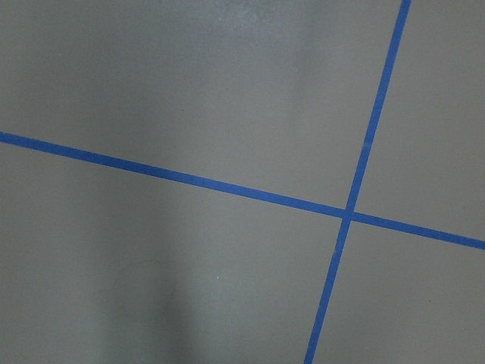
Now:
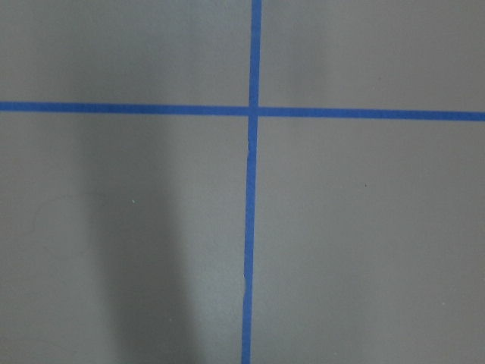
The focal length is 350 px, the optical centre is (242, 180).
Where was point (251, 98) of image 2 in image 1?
[348, 203]
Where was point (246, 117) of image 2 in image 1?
[340, 218]
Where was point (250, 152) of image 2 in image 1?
[336, 251]
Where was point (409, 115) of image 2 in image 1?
[483, 245]
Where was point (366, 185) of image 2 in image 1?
[431, 301]
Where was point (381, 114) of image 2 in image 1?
[460, 240]
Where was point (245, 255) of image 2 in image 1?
[308, 346]
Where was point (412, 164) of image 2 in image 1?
[475, 289]
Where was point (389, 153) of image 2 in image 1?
[458, 276]
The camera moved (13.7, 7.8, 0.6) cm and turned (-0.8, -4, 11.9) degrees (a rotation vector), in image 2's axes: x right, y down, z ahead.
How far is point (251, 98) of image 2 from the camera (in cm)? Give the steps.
Same point in image 1: (348, 203)
Lens distortion: small
Without the rotation = (348, 203) rotated by (0.8, 4, -11.9) degrees = (377, 173)
Parallax in x = 377 - 251 = 126 px
Pixels from centre = 377 - 242 = 135 px
Depth = (focal length × move right - pixels from centre × move ahead) / parallax = (350 × 13.7 - 135 × 0.6) / 126 = (4795 - 81) / 126 = 4714 / 126 = 37.4 cm
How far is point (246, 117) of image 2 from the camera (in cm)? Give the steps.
Same point in image 1: (340, 218)
Lens distortion: small
Without the rotation = (340, 218) rotated by (0.8, 4, -11.9) degrees = (372, 190)
Parallax in x = 372 - 246 = 126 px
Pixels from centre = 372 - 242 = 130 px
Depth = (focal length × move right - pixels from centre × move ahead) / parallax = (350 × 13.7 - 130 × 0.6) / 126 = (4795 - 78) / 126 = 4717 / 126 = 37.4 cm
